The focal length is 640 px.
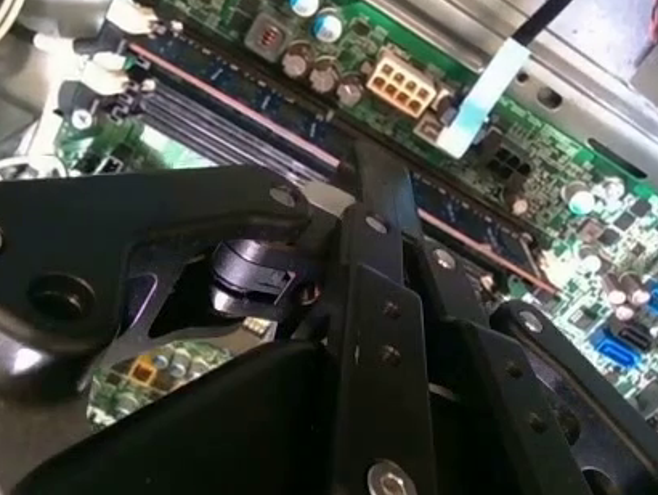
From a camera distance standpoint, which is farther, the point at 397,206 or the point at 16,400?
the point at 397,206

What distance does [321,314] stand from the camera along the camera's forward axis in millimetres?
98

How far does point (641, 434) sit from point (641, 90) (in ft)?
0.423

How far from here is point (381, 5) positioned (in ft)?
0.614

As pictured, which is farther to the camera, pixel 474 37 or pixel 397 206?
pixel 474 37

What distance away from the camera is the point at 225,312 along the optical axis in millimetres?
108

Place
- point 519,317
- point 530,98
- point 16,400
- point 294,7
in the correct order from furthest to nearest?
point 530,98 → point 294,7 → point 519,317 → point 16,400

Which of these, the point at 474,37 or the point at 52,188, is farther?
the point at 474,37

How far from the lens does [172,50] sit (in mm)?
170

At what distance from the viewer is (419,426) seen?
0.242 feet

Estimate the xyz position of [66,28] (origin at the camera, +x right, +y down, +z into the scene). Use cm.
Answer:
(-8.4, -7.0, 19.9)

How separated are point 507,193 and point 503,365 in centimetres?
12.2

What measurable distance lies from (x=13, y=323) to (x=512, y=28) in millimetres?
174

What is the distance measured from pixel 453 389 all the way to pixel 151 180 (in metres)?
0.055

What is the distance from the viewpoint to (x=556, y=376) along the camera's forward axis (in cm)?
10.5

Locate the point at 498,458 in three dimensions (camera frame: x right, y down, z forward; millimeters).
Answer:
(20, 25, 78)

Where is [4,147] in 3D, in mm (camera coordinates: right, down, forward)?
(-102, -32, 199)

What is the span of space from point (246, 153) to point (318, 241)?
0.084 m

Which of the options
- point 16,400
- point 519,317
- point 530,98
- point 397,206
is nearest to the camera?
point 16,400

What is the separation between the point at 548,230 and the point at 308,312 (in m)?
0.134

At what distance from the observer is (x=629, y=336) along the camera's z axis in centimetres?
22.9

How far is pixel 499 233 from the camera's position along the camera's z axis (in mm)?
196

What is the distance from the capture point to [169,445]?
6.7 centimetres
